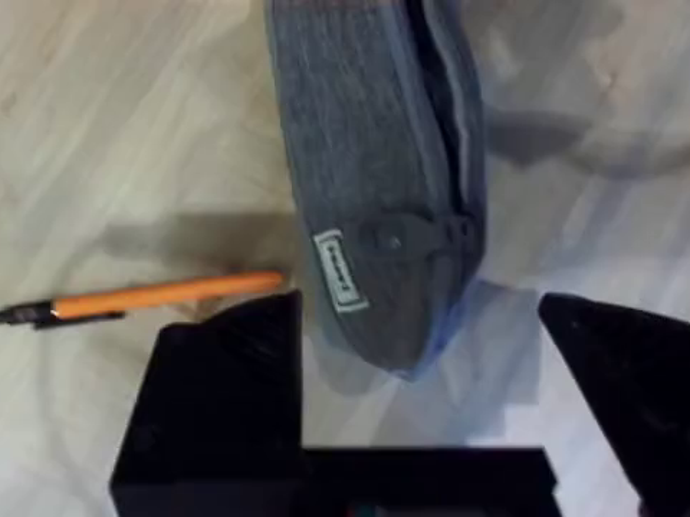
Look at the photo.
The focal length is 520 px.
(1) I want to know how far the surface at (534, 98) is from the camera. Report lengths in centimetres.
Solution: 30.0cm from the camera.
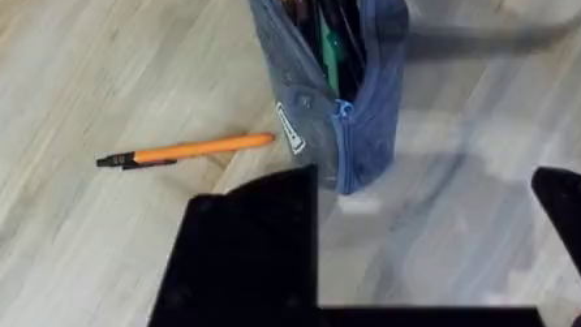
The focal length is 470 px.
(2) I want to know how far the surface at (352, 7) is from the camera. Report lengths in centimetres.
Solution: 35.1cm from the camera.
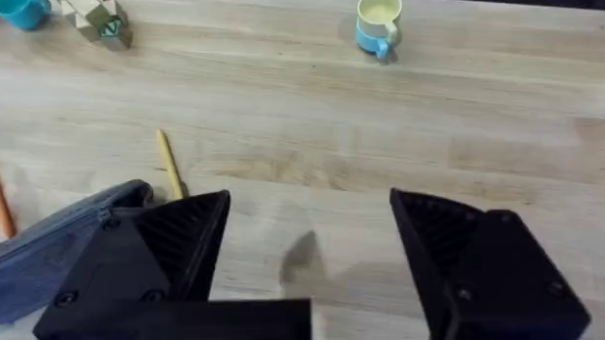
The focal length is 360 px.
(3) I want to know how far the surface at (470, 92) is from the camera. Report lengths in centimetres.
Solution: 48.5cm from the camera.
